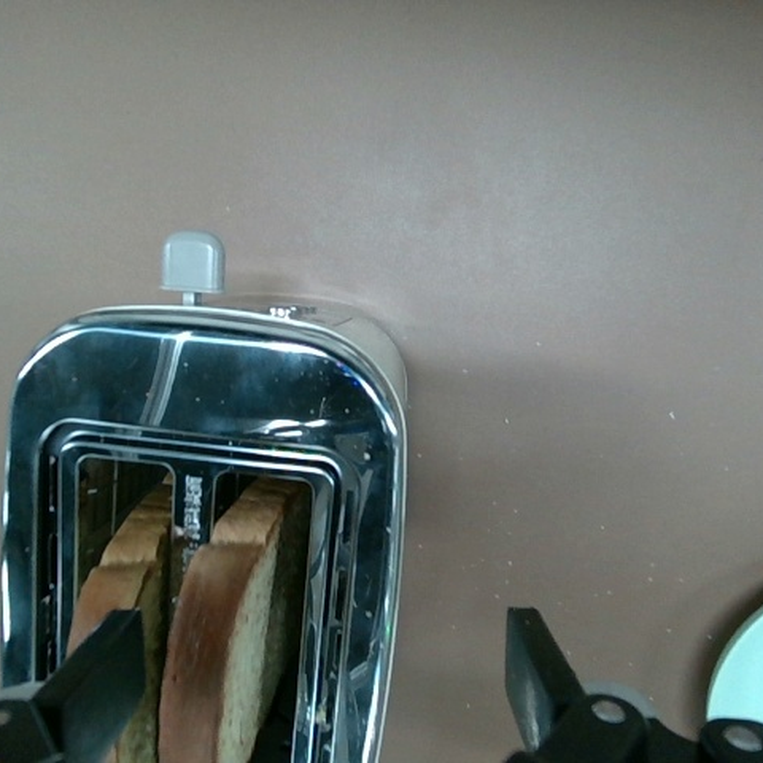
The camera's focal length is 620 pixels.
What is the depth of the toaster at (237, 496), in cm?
23.3
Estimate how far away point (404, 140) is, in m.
0.378
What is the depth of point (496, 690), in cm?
42.8
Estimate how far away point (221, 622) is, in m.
0.196
